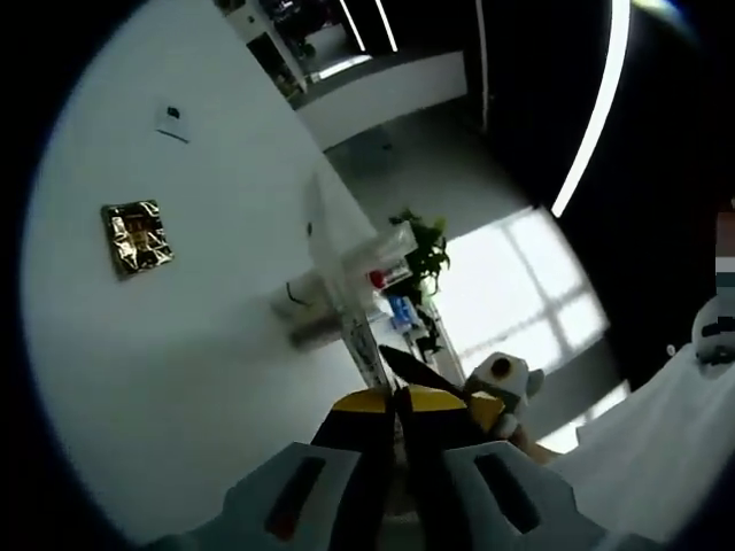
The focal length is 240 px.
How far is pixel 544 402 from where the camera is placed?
6.199ft

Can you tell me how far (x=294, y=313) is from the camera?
29.2 centimetres

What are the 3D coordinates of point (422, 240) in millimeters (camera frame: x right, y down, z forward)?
(139, -191, 1078)

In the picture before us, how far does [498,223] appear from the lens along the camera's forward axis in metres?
2.459

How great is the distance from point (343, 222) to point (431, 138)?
277.3 cm

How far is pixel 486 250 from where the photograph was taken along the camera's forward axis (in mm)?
2418

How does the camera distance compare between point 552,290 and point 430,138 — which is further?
point 430,138

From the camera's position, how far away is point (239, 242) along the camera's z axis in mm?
247

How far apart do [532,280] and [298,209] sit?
7.990 ft

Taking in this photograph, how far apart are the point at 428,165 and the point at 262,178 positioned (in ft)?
9.253

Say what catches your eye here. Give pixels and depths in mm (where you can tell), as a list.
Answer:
- tube [308,295]: 268 mm
- small white tag [171,121]
- white table [171,367]
- gold foil packet [139,235]

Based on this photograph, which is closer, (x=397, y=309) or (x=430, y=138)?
(x=397, y=309)

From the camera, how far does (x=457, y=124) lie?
113.96 inches

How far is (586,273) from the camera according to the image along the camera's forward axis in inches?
83.15

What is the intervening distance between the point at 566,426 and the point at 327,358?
279.8 centimetres

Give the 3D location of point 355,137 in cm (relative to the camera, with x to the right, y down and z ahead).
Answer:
(-52.1, -212.7, 306.6)

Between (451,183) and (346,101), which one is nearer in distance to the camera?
(346,101)

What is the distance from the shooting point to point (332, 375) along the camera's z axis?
0.329 m
